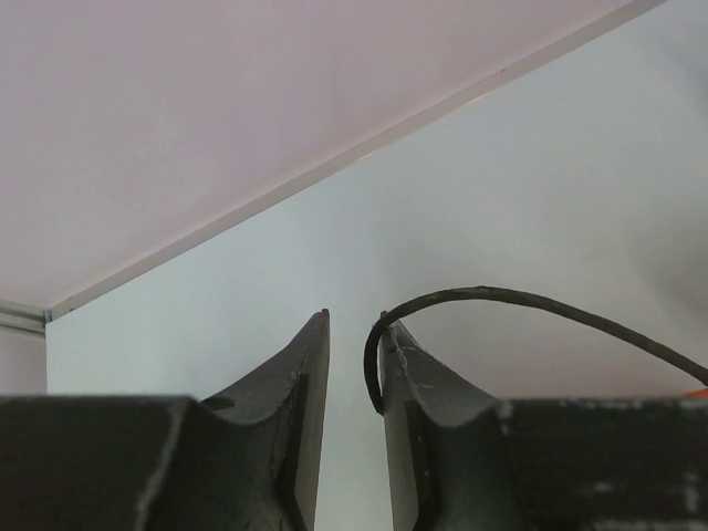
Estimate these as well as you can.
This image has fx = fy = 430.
What is the distance between the camera and the spot at 654,207? Reply in plain English.
=> The camera sees the spot at 654,207 at a depth of 40.8cm.
Find the distance between the spot at 580,383 and the camera. Reply in plain English.
=> The spot at 580,383 sits 37.8cm from the camera.
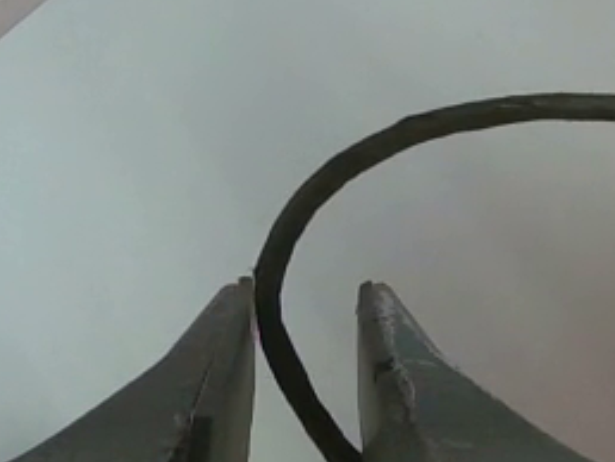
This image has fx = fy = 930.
What is the distance between the camera and the spot at 268,148? Reply in plain English.
=> The camera sees the spot at 268,148 at a depth of 46.1cm.
Find the distance between the spot at 501,272 and the camera. Reply in plain English.
=> The spot at 501,272 sits 41.7cm from the camera.
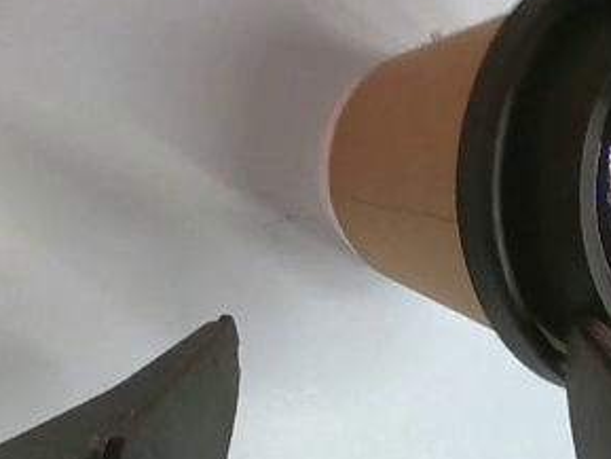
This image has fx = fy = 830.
What is the distance between the camera and the spot at 225,282? Reply in plain English.
=> The camera sees the spot at 225,282 at a depth of 21.8cm.
Find the distance between the spot at 366,22 and the camera. Reply in plain English.
=> The spot at 366,22 sits 23.0cm from the camera.
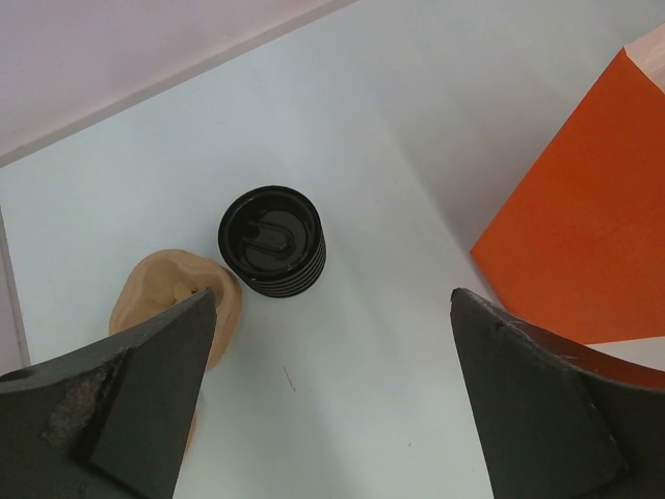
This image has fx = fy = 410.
What is the distance between the camera and the spot at 600,353? Reply in plain English.
=> The camera sees the spot at 600,353 at a depth of 8.7cm.
Find the distance between the spot at 220,475 and the camera. Reply in plain English.
=> The spot at 220,475 sits 36.3cm from the camera.
